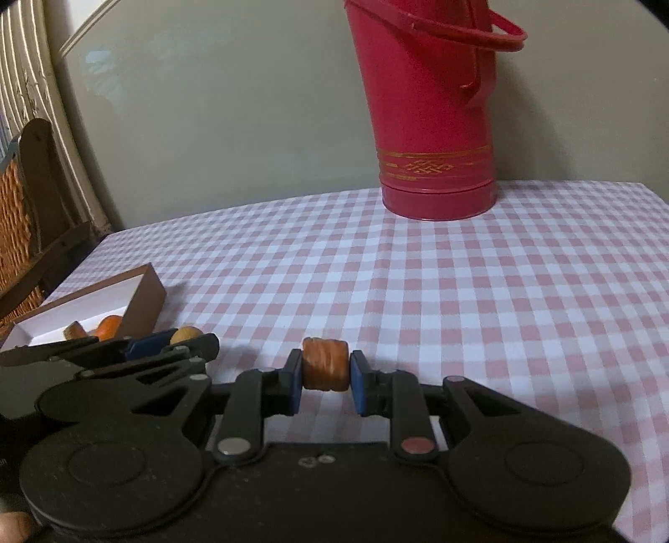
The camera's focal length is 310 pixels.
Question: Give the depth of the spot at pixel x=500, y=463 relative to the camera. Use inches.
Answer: 1.8

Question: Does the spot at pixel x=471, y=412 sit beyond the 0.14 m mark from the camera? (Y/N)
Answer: N

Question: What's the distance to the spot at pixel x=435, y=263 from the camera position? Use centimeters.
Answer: 27.2

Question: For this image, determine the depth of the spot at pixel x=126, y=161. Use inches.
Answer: 22.5

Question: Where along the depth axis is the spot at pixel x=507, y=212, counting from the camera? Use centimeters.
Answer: 31.5

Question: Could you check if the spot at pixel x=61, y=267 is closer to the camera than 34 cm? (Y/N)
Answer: N

